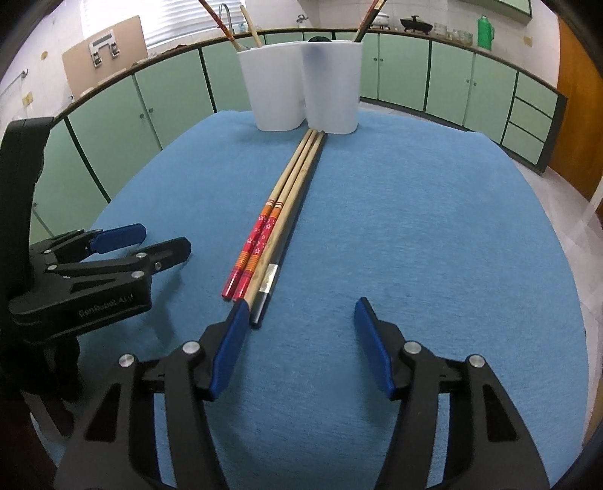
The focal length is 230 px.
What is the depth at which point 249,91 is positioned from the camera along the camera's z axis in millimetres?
249

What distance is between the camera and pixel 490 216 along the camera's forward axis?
161mm

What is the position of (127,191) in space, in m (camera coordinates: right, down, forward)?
(-0.248, -0.078, 0.251)

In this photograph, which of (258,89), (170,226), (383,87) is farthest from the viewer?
(383,87)

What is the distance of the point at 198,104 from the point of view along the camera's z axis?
1.141 meters

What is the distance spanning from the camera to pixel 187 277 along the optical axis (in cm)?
15.1

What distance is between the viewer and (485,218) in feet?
0.526

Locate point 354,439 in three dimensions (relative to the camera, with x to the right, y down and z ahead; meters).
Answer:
(0.025, 0.093, 0.081)

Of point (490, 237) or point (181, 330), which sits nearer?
point (181, 330)

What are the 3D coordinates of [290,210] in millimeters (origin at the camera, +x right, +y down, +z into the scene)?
(-9, -28, 178)

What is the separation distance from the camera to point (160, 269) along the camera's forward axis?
0.126 m

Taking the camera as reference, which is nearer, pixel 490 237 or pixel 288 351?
pixel 288 351

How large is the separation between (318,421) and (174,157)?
355 mm

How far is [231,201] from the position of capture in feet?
0.651

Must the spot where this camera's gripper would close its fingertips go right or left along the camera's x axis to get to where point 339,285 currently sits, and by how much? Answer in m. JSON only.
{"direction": "right", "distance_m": 0.021}

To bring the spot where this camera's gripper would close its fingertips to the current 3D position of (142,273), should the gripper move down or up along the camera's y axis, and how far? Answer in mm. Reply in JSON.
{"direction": "up", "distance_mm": 24}

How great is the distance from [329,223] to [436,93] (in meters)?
2.023

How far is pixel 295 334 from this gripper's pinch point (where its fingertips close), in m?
0.015

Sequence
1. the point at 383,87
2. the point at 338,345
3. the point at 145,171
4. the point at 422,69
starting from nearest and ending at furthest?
the point at 338,345, the point at 145,171, the point at 422,69, the point at 383,87

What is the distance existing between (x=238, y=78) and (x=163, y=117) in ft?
1.864

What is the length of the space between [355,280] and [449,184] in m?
0.152

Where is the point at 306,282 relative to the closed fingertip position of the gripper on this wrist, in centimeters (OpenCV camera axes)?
(0.1, -1.5, 1.2)

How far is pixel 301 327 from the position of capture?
4.84 inches

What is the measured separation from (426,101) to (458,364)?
84.37 inches

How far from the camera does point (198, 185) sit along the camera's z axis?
225 millimetres

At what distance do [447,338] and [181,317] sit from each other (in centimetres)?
16.5

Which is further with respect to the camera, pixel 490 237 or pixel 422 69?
pixel 422 69
